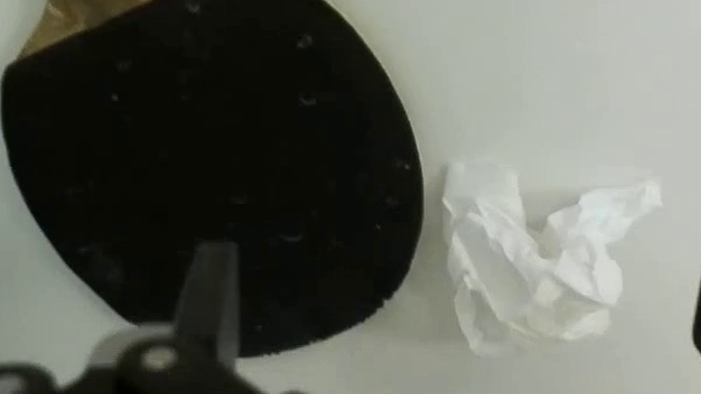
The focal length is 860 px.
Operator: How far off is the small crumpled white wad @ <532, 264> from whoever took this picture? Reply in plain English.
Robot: 28.1 cm or so.
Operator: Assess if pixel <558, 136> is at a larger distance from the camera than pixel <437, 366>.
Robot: No
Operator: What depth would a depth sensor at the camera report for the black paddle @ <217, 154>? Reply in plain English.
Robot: Looks like 30.7 cm.
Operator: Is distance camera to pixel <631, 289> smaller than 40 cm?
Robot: Yes
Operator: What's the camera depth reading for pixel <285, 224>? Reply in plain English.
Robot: It's about 31.8 cm away.
